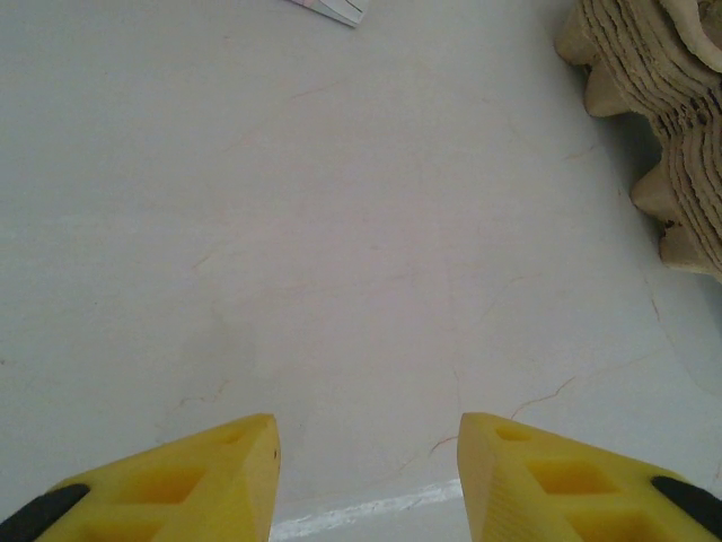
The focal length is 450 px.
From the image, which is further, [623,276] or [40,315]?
[623,276]

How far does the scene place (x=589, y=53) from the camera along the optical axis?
264 mm

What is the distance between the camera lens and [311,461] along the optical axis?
7.89 inches

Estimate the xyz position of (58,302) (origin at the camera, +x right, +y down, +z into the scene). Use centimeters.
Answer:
(-12.5, 1.3, 18.1)

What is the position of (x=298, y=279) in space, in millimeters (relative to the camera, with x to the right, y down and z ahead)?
(-30, 4, 212)

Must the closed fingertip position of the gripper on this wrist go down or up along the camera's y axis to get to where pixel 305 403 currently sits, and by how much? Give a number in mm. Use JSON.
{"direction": "down", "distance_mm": 26}

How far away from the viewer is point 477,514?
8.1 cm

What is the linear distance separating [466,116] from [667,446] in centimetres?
22.8

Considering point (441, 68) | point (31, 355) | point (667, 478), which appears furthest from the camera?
point (441, 68)

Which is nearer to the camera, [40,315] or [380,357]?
[40,315]

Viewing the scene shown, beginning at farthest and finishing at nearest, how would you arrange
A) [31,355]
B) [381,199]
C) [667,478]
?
[381,199] > [31,355] > [667,478]

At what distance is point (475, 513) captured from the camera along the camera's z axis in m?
0.082

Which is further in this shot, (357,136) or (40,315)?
(357,136)

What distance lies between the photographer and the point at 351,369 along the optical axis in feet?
0.698

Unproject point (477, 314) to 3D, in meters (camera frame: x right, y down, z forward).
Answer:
(0.062, 0.024, 0.238)

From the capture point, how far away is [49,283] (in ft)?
0.594

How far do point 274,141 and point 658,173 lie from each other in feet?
0.731

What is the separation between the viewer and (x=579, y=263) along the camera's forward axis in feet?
0.865

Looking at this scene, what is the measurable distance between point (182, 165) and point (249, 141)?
0.111ft

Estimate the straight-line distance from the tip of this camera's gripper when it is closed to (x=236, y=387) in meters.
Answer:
0.119

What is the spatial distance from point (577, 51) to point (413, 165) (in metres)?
0.134

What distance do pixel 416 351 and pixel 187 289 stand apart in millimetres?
113

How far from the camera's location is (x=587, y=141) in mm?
281

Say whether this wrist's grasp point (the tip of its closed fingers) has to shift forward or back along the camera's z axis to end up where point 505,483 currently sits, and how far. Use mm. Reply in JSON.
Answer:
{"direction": "back", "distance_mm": 29}

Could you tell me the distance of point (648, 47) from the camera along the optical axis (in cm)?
21.6

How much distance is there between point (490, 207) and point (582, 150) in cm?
8.3

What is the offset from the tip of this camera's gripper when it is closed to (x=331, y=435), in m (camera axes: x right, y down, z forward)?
(-0.016, 0.041, 0.111)
